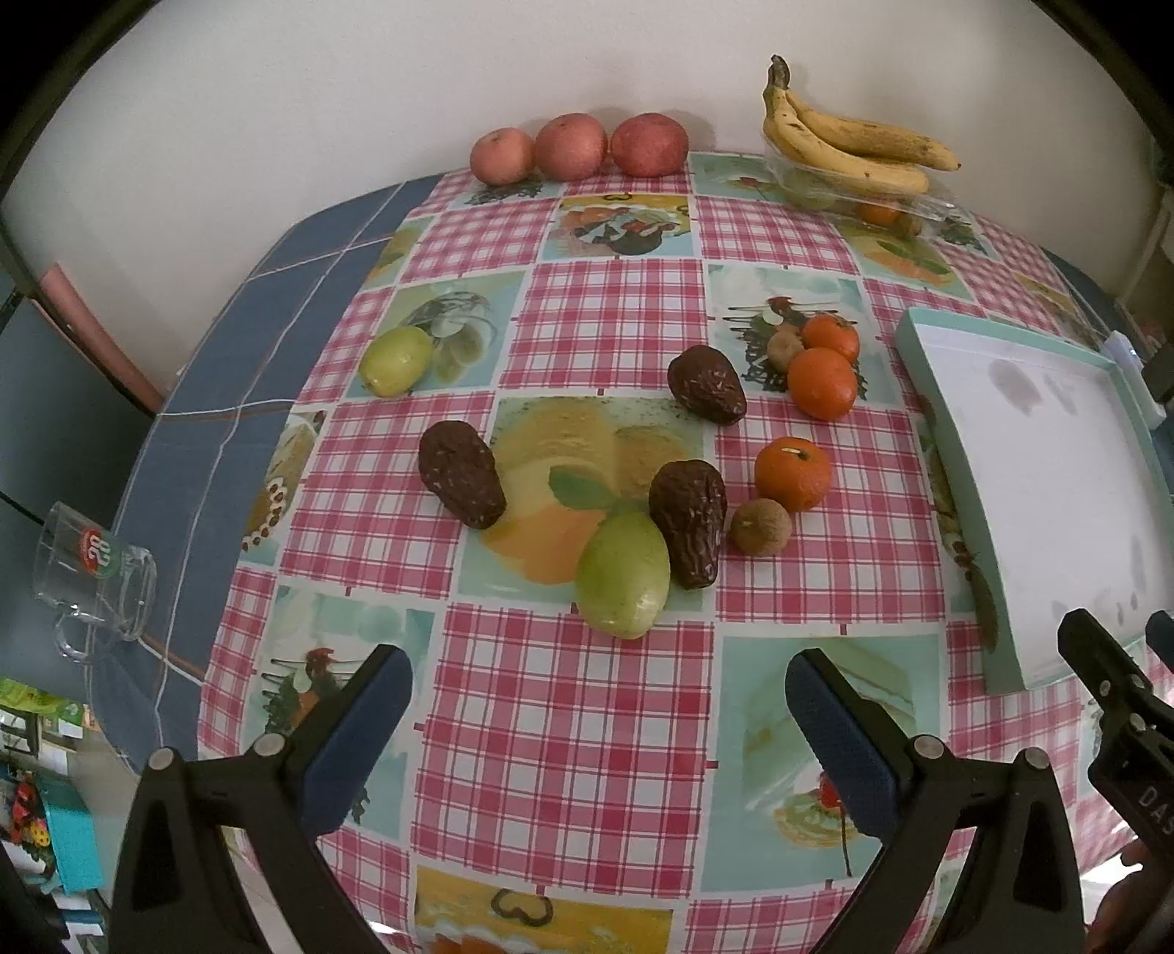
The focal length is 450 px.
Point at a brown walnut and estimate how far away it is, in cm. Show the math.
Pixel: (760, 525)
Endpoints: (750, 557), (769, 500)
Size in pixels = √((769 − 750)² + (557 − 500)²) = 60 px
Actual size ≈ 2.6 cm
Depth = focal length × actual size / size in pixels = 450 × 2.6 / 60 = 19.5 cm
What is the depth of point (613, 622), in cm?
16.6
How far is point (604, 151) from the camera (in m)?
0.34
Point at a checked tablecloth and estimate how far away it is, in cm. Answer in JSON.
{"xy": [573, 734], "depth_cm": 17.4}
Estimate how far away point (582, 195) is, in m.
0.35
